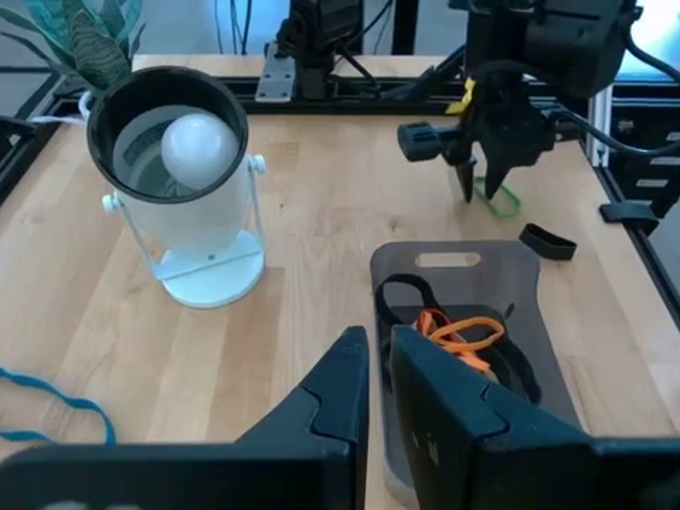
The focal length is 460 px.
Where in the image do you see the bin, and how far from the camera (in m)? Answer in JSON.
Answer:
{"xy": [458, 258], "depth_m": 0.398}

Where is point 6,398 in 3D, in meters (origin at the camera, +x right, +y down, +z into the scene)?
(-0.279, 0.120, 0.375)

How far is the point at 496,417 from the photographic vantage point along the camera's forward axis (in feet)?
0.21

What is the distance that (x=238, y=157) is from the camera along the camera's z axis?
0.32m

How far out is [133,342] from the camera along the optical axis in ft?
1.35

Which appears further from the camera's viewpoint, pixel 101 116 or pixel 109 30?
pixel 109 30

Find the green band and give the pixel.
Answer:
[500,201]

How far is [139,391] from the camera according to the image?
381 mm

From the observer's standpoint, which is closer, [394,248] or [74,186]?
[394,248]

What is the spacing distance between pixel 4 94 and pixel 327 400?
3101 millimetres

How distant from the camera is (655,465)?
35 mm

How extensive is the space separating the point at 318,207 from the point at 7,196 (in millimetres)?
374

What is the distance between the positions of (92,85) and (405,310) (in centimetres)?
42.2

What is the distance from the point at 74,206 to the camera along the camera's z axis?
1.741ft

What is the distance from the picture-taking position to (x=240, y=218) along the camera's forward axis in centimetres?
36.7

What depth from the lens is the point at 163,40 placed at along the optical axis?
2244mm

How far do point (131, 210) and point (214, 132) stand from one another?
8.2 cm

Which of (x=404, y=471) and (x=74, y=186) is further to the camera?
(x=74, y=186)

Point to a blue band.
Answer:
(20, 404)

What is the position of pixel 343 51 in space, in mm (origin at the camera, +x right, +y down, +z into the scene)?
(5, -278, 629)
